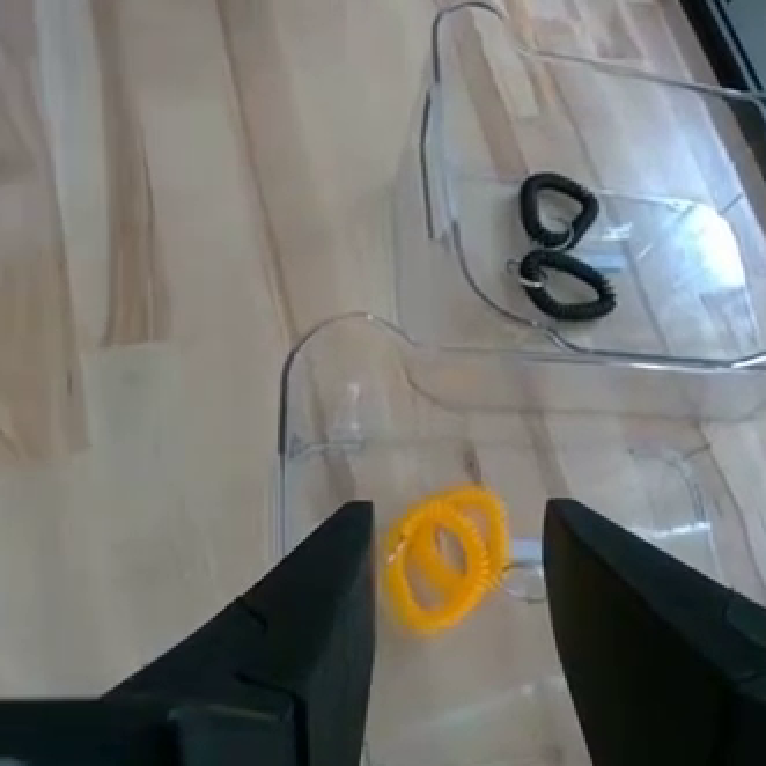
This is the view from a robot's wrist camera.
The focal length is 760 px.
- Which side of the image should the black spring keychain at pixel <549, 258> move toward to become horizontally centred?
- left
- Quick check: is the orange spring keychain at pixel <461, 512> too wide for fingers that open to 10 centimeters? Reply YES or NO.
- NO
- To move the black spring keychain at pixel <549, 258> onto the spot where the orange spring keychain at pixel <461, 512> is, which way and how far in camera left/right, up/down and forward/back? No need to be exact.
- left by 6 centimeters, down by 13 centimeters, back by 8 centimeters
